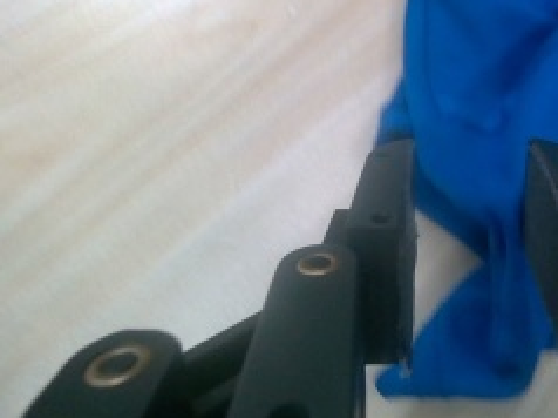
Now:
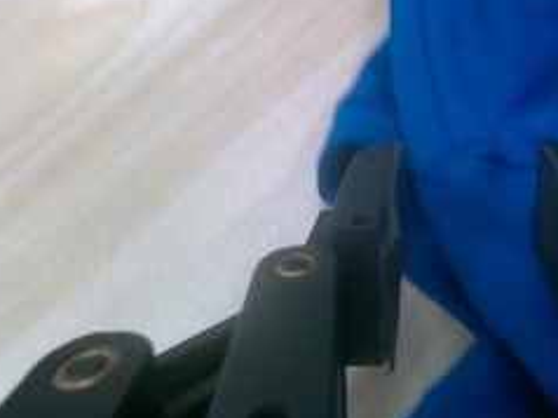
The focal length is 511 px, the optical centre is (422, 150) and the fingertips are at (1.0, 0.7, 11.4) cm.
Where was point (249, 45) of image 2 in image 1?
[330, 56]
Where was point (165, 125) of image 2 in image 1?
[270, 110]
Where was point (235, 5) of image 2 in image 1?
[318, 28]
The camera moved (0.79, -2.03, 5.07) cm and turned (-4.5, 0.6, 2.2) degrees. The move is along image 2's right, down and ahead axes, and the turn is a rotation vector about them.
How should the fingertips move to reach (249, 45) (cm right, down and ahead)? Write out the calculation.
Same point in image 1: (330, 56)
Lens distortion: small
Corrected for the turn = (330, 56) rotated by (4.5, -0.6, -2.2) degrees = (318, 17)
Shift in x = 318 − 249 = 69 px
Pixels from centre = 318 − 422 = -104 px
Depth = (focal length × move right − pixels from centre × move ahead) / shift = (511 × 0.79 − (-104) × 5.07) / 69 = (403.69 − (-527.28)) / 69 = 930.97 / 69 = 13.5 cm
Right of the camera = (x − centre x) × depth / focal length = (249 − 422) × 13.5 / 511 = -4.6 cm
Down from the camera = (y − centre y) × depth / focal length = (45 − 150) × 13.5 / 511 = -2.8 cm
From the fingertips = (right, down, depth) − fingertips = (-4.6, -2.8, 13.5) − (1.0, 0.7, 11.4) = (-5.6, -3.5, 2.1) cm
Between the fingers? no
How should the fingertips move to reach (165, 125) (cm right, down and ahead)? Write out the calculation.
Same point in image 1: (270, 110)
Lens distortion: small
Corrected for the turn = (270, 110) rotated by (4.5, -0.6, -2.2) degrees = (261, 75)
Shift in x = 261 − 165 = 96 px
Pixels from centre = 261 − 422 = -161 px
Depth = (focal length × move right − pixels from centre × move ahead) / shift = (511 × 0.79 − (-161) × 5.07) / 96 = (403.69 − (-816.27)) / 96 = 1219.96 / 96 = 12.7 cm
Right of the camera = (x − centre x) × depth / focal length = (165 − 422) × 12.7 / 511 = -6.4 cm
Down from the camera = (y − centre y) × depth / focal length = (125 − 150) × 12.7 / 511 = -0.6 cm
From the fingertips = (right, down, depth) − fingertips = (-6.4, -0.6, 12.7) − (1.0, 0.7, 11.4) = (-7.4, -1.3, 1.3) cm
Between the fingers? no
